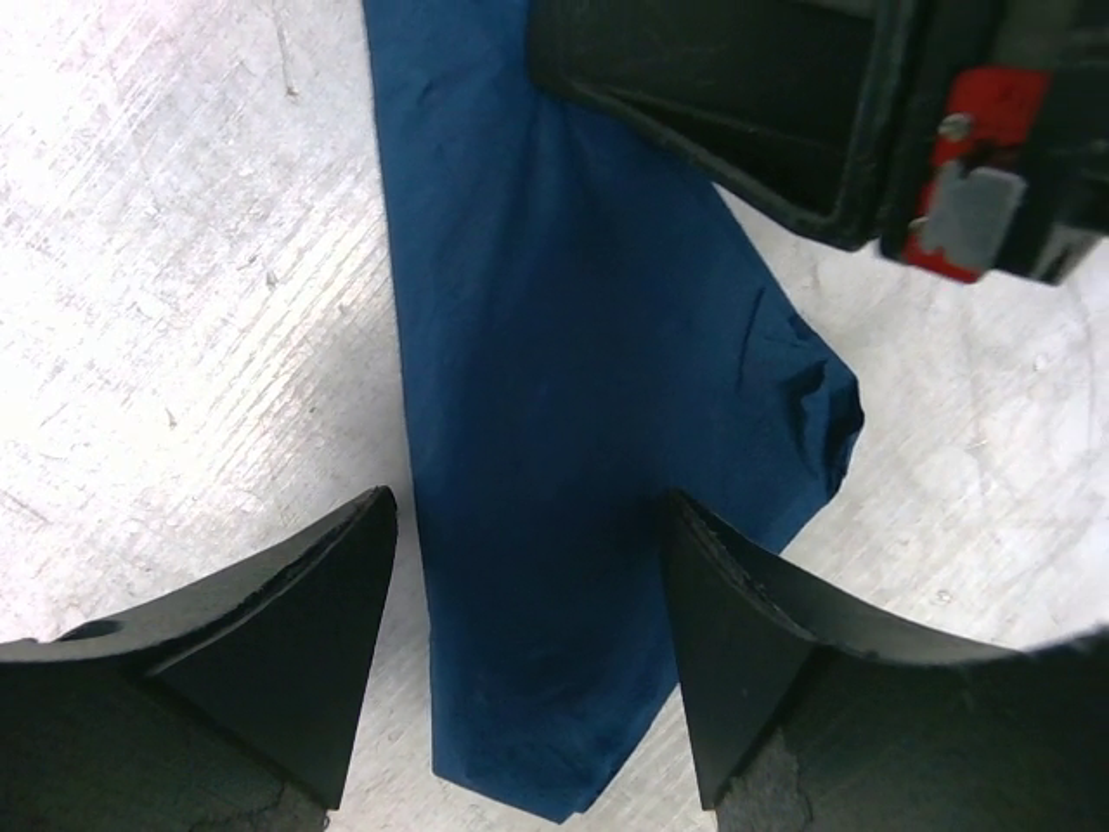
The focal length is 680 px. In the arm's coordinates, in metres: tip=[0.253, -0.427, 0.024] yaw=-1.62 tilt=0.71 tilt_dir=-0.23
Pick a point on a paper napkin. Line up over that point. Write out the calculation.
Paper napkin: at (572, 397)
Spot straight below the gripper: (527, 499)
Error right in the image ~ 0.010 m
Error up in the image ~ 0.023 m
Image right, in the arm's axes = (cos(yaw), sin(yaw)) = (cos(-1.62), sin(-1.62)) = (-0.049, -0.999)
Image up, in the arm's axes = (-sin(yaw), cos(yaw)) = (0.999, -0.049)
Move = error right * image right + error up * image up = 0.010 * (-0.049, -0.999) + 0.023 * (0.999, -0.049) = (0.022, -0.011) m
Goal = tip + move = (0.253, -0.427) + (0.022, -0.011) = (0.275, -0.438) m
Length of the move = sqrt(0.022**2 + (-0.011)**2) = 0.025 m
Lined up before the move (within 0.02 m)? 0.025 >= 0.02, so no
